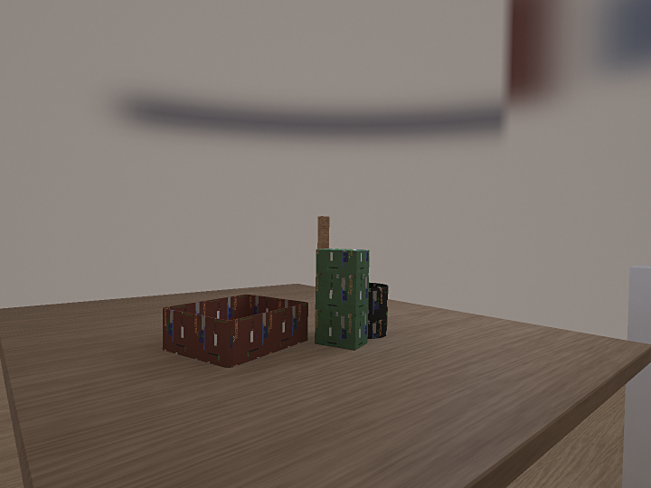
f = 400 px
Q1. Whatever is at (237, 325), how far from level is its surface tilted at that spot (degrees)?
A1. 90 degrees

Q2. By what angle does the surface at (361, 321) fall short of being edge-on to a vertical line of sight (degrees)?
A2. 0 degrees

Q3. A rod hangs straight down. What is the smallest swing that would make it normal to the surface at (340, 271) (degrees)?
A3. 90 degrees

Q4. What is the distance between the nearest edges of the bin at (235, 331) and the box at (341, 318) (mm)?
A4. 24 mm

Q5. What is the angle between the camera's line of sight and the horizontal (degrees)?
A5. 1 degree

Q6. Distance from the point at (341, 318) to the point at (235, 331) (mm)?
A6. 194 mm

